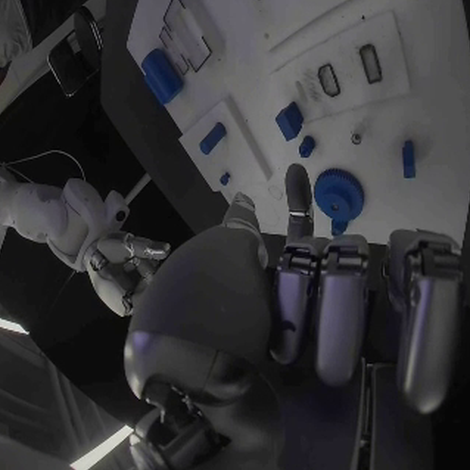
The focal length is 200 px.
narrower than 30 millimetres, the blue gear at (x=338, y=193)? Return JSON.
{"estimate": false}
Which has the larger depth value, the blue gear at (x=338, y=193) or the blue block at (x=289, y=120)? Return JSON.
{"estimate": "blue gear"}
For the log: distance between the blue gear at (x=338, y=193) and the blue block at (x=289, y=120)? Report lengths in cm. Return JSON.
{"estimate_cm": 8.0}
